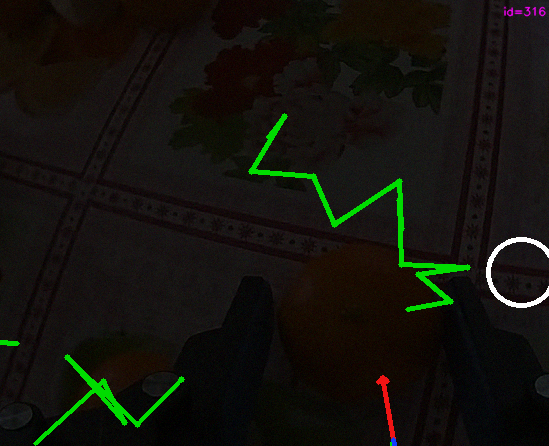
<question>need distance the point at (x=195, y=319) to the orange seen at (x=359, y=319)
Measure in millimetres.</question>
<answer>Approximately 57 mm</answer>
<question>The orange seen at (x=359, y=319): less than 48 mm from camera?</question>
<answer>No</answer>
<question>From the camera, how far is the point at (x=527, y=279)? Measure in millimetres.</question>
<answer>Approximately 123 mm</answer>
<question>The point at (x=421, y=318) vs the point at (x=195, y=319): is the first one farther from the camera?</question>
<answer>No</answer>
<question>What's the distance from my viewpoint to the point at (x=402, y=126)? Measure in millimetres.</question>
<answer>Approximately 149 mm</answer>
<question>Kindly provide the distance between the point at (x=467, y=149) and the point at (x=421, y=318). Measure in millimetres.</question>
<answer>Approximately 64 mm</answer>
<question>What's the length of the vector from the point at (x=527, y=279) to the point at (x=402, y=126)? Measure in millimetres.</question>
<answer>Approximately 60 mm</answer>
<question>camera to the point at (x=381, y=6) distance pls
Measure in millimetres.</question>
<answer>Approximately 168 mm</answer>
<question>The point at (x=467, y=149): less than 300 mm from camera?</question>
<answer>Yes</answer>
